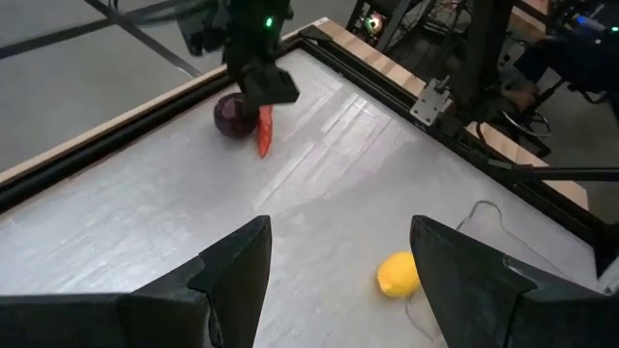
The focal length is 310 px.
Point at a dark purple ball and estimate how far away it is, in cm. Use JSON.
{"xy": [235, 122], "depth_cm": 44.7}
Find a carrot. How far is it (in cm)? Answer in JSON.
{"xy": [265, 121], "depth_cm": 48.8}
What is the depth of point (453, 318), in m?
0.08
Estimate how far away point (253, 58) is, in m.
0.35
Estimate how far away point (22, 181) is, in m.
0.34
